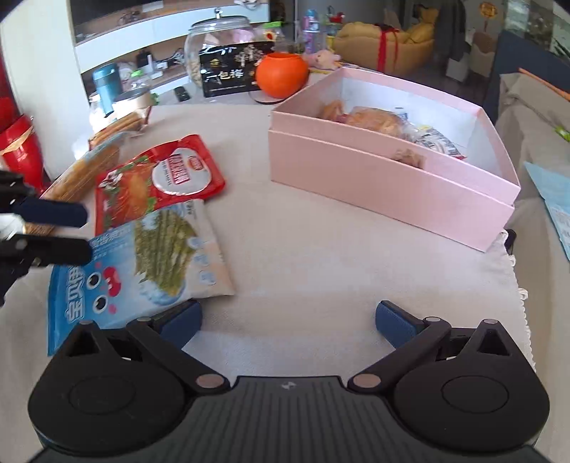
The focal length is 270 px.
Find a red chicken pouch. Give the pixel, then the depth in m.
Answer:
(157, 185), 0.210 m

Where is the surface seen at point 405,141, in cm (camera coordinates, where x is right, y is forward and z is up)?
(7.9, 15.8, 6.6)

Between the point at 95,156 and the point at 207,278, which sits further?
the point at 95,156

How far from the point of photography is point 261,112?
13.34 inches

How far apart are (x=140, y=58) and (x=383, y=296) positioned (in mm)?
2287

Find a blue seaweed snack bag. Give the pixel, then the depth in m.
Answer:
[142, 267], 0.156 m

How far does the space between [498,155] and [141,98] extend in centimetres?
59.8

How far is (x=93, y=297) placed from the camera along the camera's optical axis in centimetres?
13.8

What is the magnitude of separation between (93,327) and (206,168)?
188 millimetres

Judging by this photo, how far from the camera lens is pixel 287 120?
0.609 ft

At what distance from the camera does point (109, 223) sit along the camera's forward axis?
19.3 centimetres

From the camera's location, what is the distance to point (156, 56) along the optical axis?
1564 mm

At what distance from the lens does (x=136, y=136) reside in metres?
0.313

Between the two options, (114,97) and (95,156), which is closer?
(95,156)

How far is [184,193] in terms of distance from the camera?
0.210 metres

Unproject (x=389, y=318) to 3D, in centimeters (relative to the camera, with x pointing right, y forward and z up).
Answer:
(4.8, 11.6, -3.7)

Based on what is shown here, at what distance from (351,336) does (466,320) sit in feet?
0.269

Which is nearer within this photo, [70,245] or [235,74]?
[70,245]

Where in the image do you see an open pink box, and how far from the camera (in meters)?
[392,185], 0.182 meters

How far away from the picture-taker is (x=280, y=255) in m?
0.181
